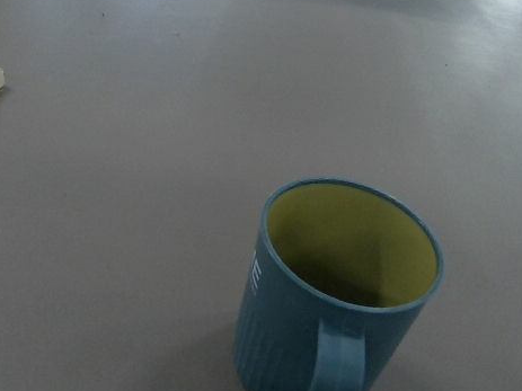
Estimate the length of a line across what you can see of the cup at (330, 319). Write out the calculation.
Real size ≈ 6.9 cm
Endpoints: (252, 266), (387, 358)
Apparent size = √((387 - 252)² + (358 - 266)²) = 163 px
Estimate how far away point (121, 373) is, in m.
0.267
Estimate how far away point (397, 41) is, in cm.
69.9
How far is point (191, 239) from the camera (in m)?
0.351
